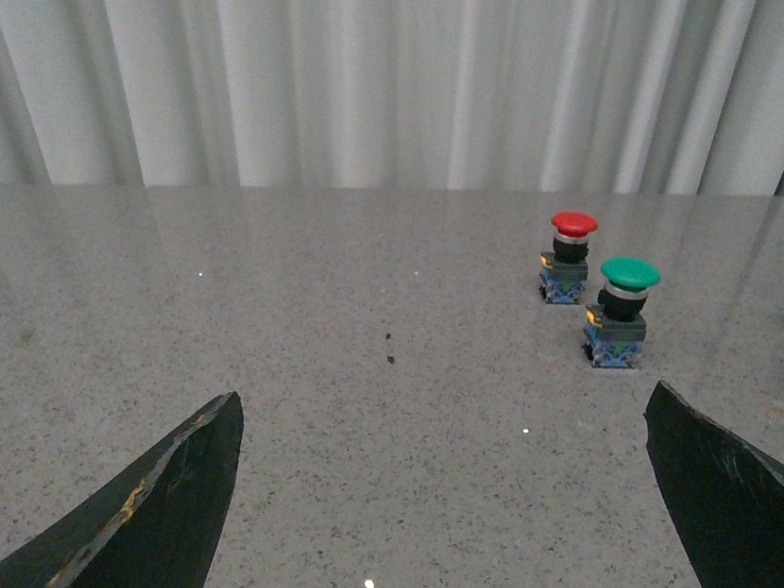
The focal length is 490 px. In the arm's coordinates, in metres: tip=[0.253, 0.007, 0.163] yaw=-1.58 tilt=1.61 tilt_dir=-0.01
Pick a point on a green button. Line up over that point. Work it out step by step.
Green button: at (632, 275)
Spot straight below the gripper: below the picture
Error right in the picture ≈ 0.153 m
Error up in the picture ≈ 0.215 m
Picture right, in the arm's axes = (cos(yaw), sin(yaw)) = (cos(-1.58), sin(-1.58)) = (-0.009, -1.000)
Picture up, in the arm's axes = (-sin(yaw), cos(yaw)) = (1.000, -0.009)
Move = error right · picture right + error up · picture up = 0.153 · (-0.009, -1.000) + 0.215 · (1.000, -0.009) = (0.214, -0.155) m
Target = tip + move = (0.253, 0.007) + (0.214, -0.155) = (0.467, -0.148) m
Distance to move = √(0.214² + (-0.155)²) = 0.264 m
Lined up before the move (within 0.02 m)? 0.264 ≥ 0.02, so no
